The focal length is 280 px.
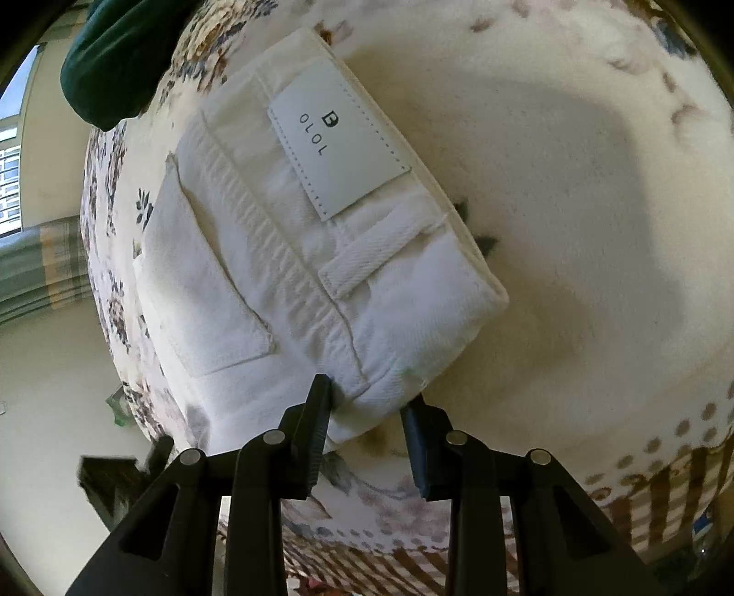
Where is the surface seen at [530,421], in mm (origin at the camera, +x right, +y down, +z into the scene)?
(92, 59, 127)

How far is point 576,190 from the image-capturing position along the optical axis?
0.288ft

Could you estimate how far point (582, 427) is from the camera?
0.370ft

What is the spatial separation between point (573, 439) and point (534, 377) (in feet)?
0.173

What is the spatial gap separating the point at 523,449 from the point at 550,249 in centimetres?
11.3

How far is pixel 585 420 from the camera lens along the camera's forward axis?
111mm

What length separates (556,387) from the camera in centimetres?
11.7

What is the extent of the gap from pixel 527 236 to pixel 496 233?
15mm

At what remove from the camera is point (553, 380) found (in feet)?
0.384

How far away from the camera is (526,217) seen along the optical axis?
10.4 centimetres

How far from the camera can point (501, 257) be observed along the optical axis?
0.115 meters

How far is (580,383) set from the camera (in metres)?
0.109

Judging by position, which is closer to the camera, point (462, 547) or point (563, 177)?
point (462, 547)

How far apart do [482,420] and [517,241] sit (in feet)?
0.318

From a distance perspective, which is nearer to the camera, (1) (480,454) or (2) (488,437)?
(1) (480,454)

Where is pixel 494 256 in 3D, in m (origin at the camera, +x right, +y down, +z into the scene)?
(0.059, -0.026, 0.117)

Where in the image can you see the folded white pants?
(294, 257)

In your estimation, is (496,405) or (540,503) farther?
(496,405)
